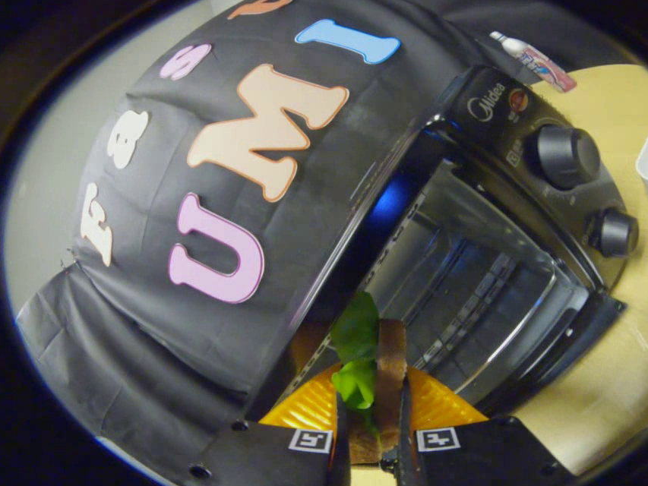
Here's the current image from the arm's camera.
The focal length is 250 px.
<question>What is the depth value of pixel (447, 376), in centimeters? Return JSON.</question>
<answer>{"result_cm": 19.0}</answer>
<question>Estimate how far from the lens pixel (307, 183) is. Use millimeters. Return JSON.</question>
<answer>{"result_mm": 581}</answer>
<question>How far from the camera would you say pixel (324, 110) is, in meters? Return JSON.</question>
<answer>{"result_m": 0.537}</answer>
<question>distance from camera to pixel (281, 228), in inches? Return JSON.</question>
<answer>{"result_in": 24.0}</answer>
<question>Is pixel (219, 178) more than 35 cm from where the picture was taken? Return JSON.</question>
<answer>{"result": true}</answer>
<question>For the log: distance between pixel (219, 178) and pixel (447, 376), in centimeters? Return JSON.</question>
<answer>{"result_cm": 65.9}</answer>
